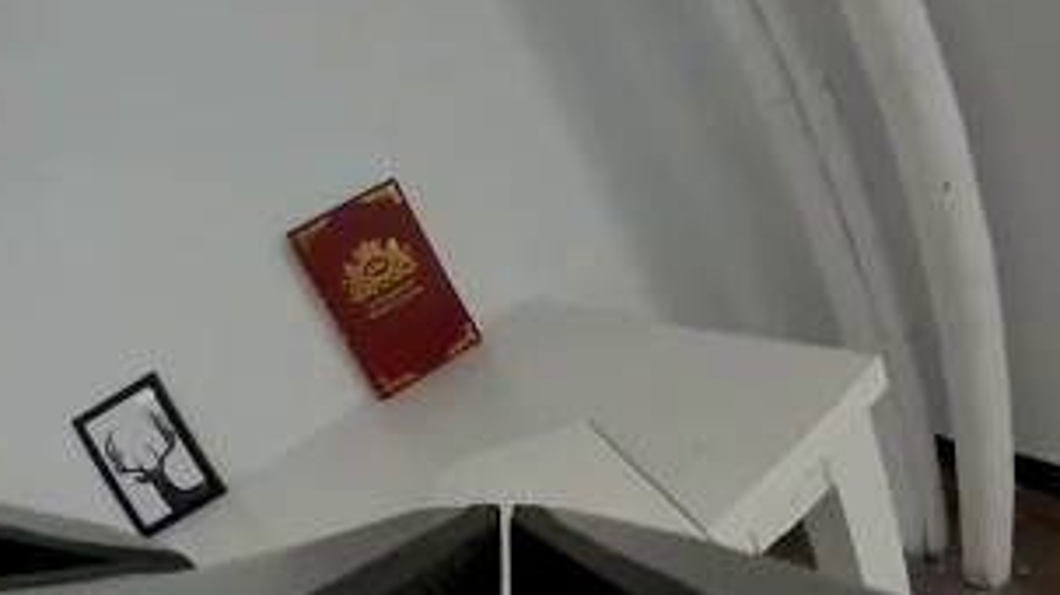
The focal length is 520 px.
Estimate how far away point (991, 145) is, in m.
0.581
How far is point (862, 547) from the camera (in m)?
0.318
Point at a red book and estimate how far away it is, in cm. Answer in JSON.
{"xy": [386, 285], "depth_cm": 74.1}
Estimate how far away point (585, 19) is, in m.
0.908
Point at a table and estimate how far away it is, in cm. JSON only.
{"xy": [739, 407], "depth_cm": 33.0}
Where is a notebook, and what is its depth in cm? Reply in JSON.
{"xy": [578, 463], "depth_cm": 36.6}
